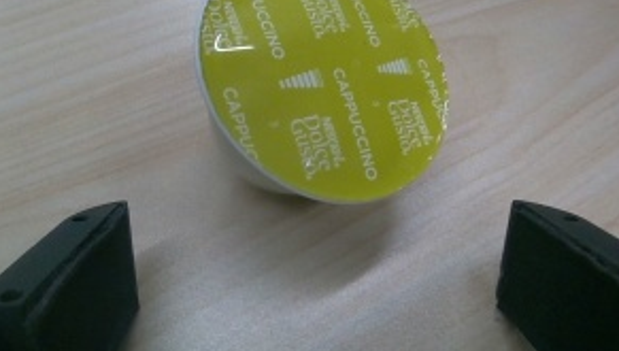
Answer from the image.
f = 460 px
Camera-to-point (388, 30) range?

0.096 meters

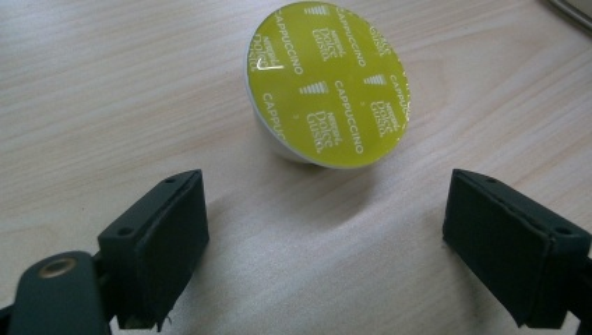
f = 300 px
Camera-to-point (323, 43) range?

0.091 meters

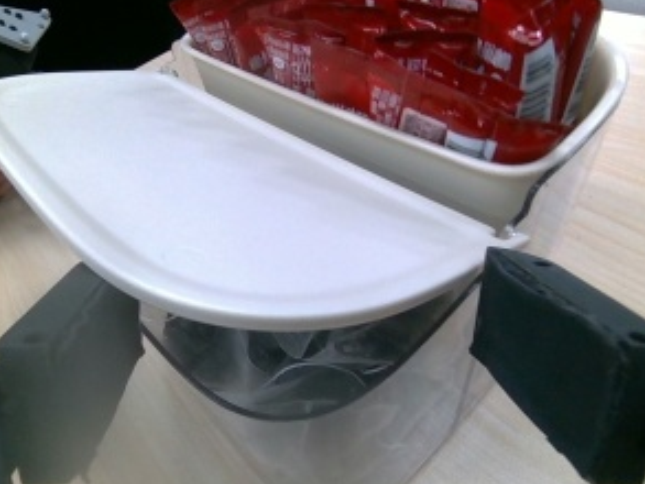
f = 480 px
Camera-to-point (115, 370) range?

0.080 meters

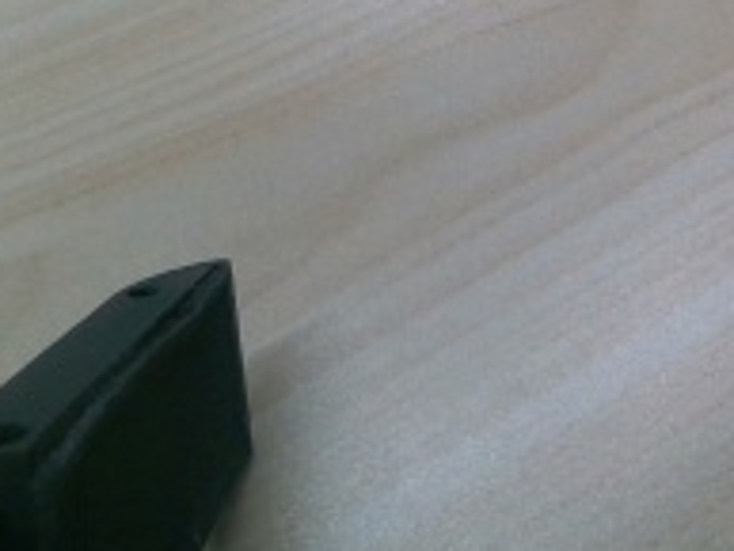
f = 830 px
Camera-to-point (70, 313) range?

0.120 meters

